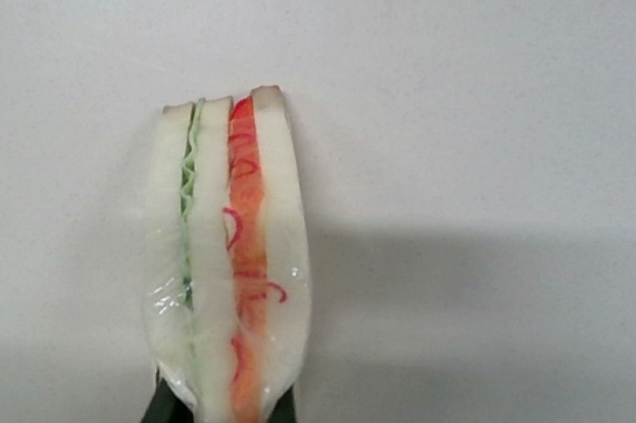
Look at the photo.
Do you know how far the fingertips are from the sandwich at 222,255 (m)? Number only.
0.052
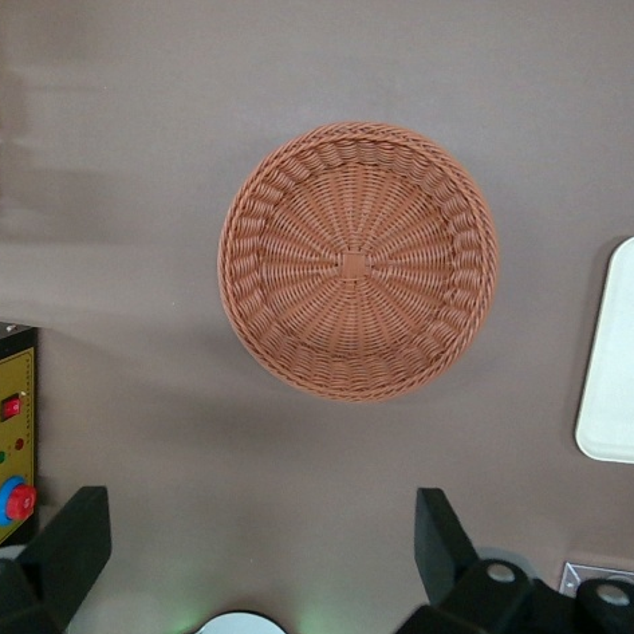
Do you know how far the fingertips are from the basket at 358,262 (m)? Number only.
0.446
